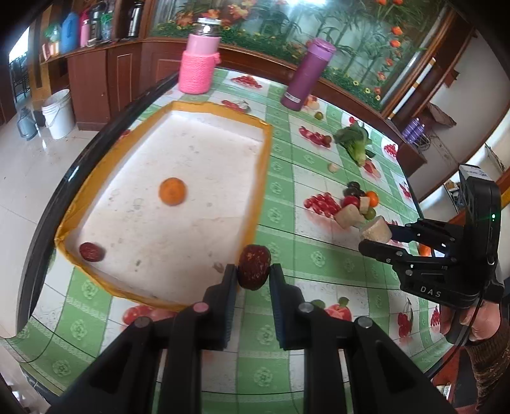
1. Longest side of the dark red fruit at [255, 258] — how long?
about 0.028 m
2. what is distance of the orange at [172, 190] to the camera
about 0.199 m
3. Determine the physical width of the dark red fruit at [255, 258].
about 0.019 m
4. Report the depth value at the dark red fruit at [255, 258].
about 0.116 m
